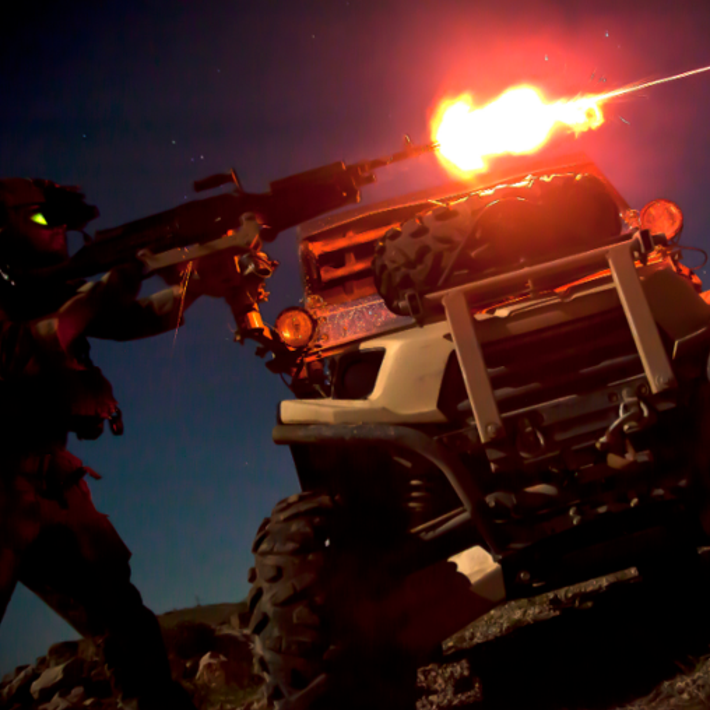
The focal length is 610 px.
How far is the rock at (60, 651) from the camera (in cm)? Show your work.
Edges: (46, 657), (78, 646)
True size ≈ 38.3 cm
Size in pixels = √((78 − 46)² + (657 − 646)²) = 34 px
Distance from the camera = focal length × true size / size in pixels = 610 × 38.3 / 34 = 687.1 cm
